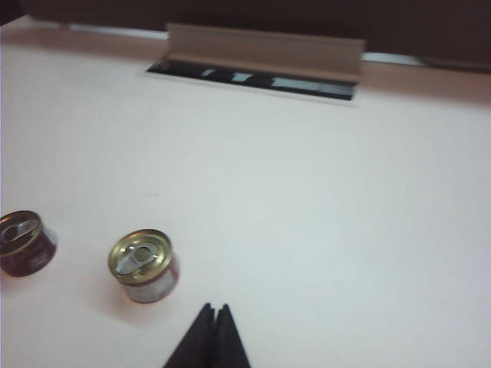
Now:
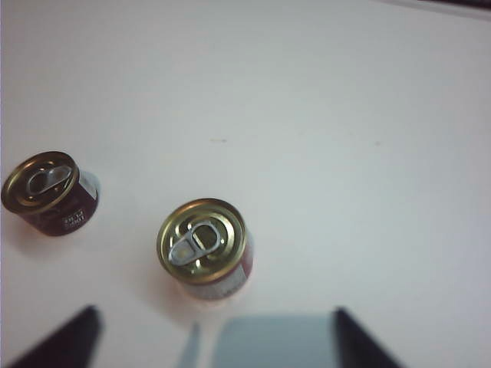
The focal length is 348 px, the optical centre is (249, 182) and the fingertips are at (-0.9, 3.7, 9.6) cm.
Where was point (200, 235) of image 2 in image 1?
[140, 254]
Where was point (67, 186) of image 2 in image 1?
[35, 234]
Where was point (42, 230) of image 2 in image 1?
[11, 272]
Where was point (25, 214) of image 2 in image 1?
[1, 256]
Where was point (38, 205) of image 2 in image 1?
[11, 249]
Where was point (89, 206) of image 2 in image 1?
[50, 250]
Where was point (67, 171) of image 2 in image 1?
[34, 223]
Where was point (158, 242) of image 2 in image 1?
[109, 260]
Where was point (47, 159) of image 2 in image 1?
[18, 216]
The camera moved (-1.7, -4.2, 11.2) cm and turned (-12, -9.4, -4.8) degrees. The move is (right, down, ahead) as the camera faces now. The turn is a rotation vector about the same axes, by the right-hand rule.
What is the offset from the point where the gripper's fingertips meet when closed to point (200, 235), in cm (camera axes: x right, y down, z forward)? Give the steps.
Match in image 1: (140, 254)
Lens distortion: small
Without the rotation = (140, 254) rotated by (12, 9.4, 4.8) degrees = (199, 172)
Shift in y = 172 − 235 = -63 px
Pixels from centre = 172 − 182 = -10 px
Depth = (focal length × move down − pixels from centre × move ahead) ÷ shift = (348 × (-4.2) − (-10) × 11.2) ÷ (-63) = (-1461.6 − (-112)) ÷ (-63) = -1349.6 ÷ (-63) = 21.4 cm
Right of the camera = (x − centre x) × depth ÷ focal length = (200 − 249) × 21.4 ÷ 348 = -3.0 cm
Down from the camera = (y − centre y) × depth ÷ focal length = (235 − 182) × 21.4 ÷ 348 = 3.3 cm
Offset = (right, down, depth) − fingertips = (-3.0, 3.3, 21.4) − (-0.9, 3.7, 9.6) = (-2.1, -0.4, 11.8) cm
Between the fingers? no
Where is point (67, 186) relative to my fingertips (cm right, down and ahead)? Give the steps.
Match in image 1: (35, 234)
Lens distortion: small
Without the rotation = (35, 234) rotated by (12, 9.4, 4.8) degrees = (107, 145)
Shift in y = 145 − 186 = -41 px
Pixels from centre = 145 − 182 = -37 px
Depth = (focal length × move down − pixels from centre × move ahead) ÷ shift = (348 × (-4.2) − (-37) × 11.2) ÷ (-41) = (-1461.6 − (-414.4)) ÷ (-41) = -1047.2 ÷ (-41) = 25.5 cm
Right of the camera = (x − centre x) × depth ÷ focal length = (67 − 249) × 25.5 ÷ 348 = -13.3 cm
Down from the camera = (y − centre y) × depth ÷ focal length = (186 − 182) × 25.5 ÷ 348 = 0.3 cm
Offset = (right, down, depth) − fingertips = (-13.3, 0.3, 25.5) − (-0.9, 3.7, 9.6) = (-12.4, -3.4, 15.9) cm
Between the fingers? no
